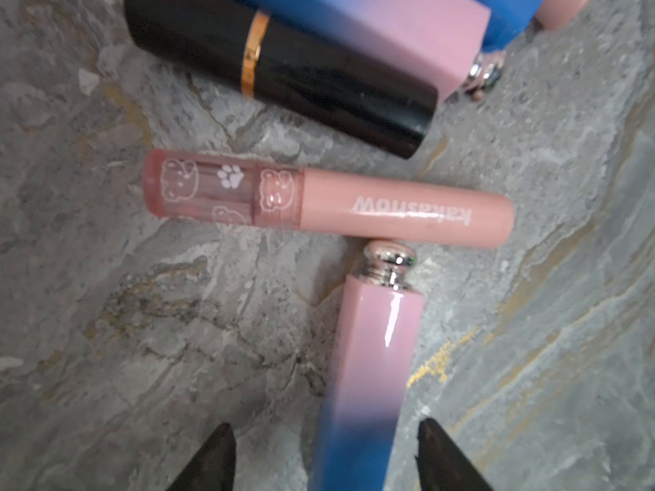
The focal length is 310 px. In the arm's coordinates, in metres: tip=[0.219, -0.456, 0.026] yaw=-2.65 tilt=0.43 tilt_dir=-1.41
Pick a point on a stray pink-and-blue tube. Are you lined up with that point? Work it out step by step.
Stray pink-and-blue tube: pixel (371, 357)
Where the gripper would land: (327, 433)
Error right in the picture ≈ 0.011 m
Error up in the picture ≈ 0.025 m
Picture right, in the arm's axes = (cos(yaw), sin(yaw)) = (cos(-2.65), sin(-2.65)) = (-0.882, -0.472)
Picture up, in the arm's axes = (-sin(yaw), cos(yaw)) = (0.472, -0.882)
Move = error right × picture right + error up × picture up = 0.011 × (-0.882, -0.472) + 0.025 × (0.472, -0.882) = (0.002, -0.027) m
Target = tip + move = (0.219, -0.456) + (0.002, -0.027) = (0.221, -0.483) m
Length of the move = √(0.002² + (-0.027)²) = 0.027 m
Lined up (within 0.02 m)? 0.027 ≥ 0.02, so no
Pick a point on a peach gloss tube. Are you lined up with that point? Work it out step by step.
Peach gloss tube: pixel (371, 206)
Where the gripper would land: (327, 433)
Error right in the picture ≈ 0.011 m
Error up in the picture ≈ 0.063 m
Picture right, in the arm's axes = (cos(yaw), sin(yaw)) = (cos(-2.65), sin(-2.65)) = (-0.882, -0.472)
Picture up, in the arm's axes = (-sin(yaw), cos(yaw)) = (0.472, -0.882)
Move = error right × picture right + error up × picture up = 0.011 × (-0.882, -0.472) + 0.063 × (0.472, -0.882) = (0.020, -0.061) m
Target = tip + move = (0.219, -0.456) + (0.020, -0.061) = (0.239, -0.517) m
Length of the move = √(0.020² + (-0.061)²) = 0.064 m
Lined up (within 0.02 m)? 0.064 ≥ 0.02, so no
